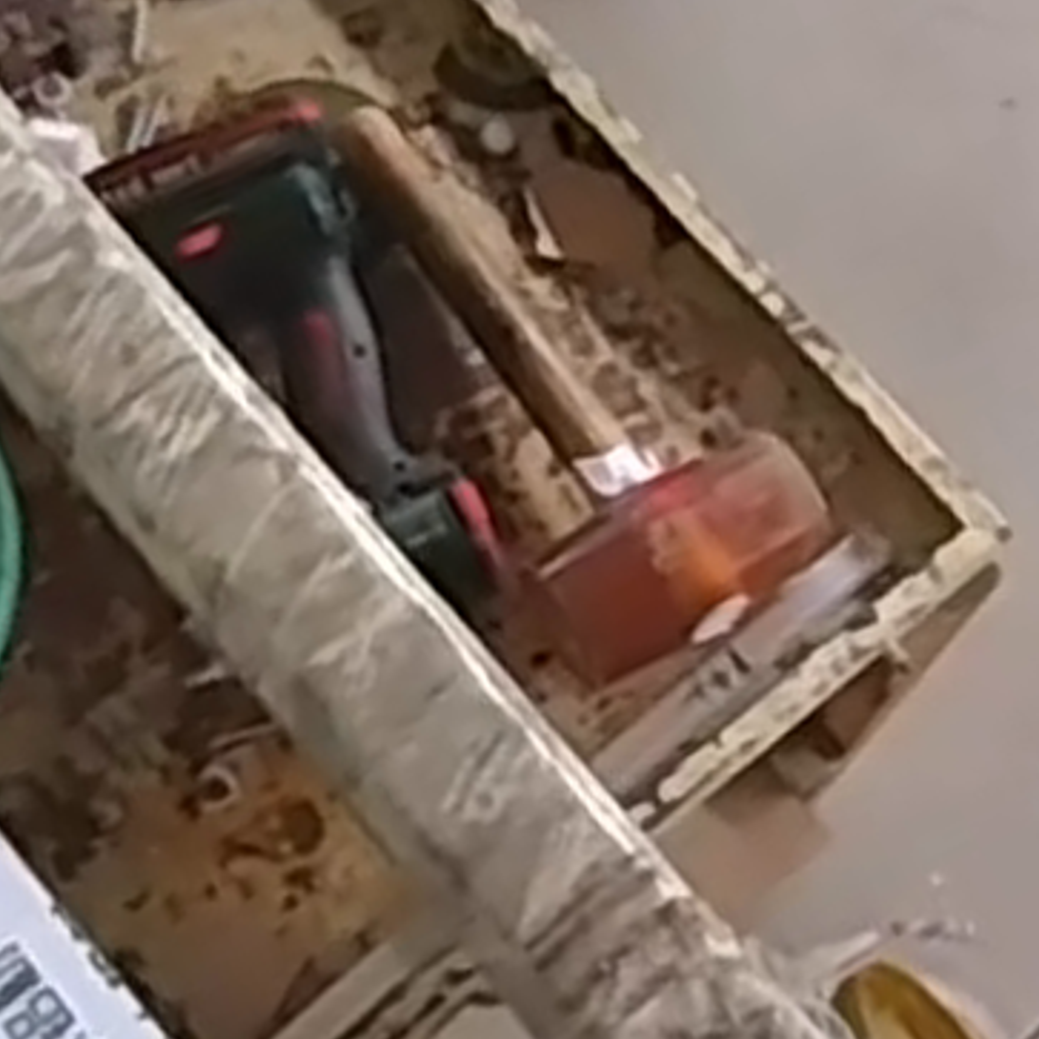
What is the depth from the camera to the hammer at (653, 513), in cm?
90.1
